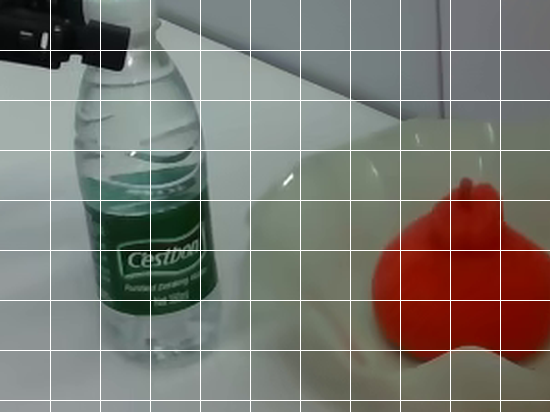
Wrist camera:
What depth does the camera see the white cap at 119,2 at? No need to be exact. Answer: 454 millimeters
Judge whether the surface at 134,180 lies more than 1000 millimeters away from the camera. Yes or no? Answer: no
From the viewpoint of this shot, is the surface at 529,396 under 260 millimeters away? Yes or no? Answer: no
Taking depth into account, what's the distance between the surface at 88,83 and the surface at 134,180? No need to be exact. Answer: 47 millimeters
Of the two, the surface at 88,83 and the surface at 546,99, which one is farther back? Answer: the surface at 546,99
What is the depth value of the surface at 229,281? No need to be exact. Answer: 592 millimeters
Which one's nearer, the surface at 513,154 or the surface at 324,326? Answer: the surface at 324,326
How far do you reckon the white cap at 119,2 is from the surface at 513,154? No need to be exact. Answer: 238 millimeters
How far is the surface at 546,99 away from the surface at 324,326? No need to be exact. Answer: 229 millimeters
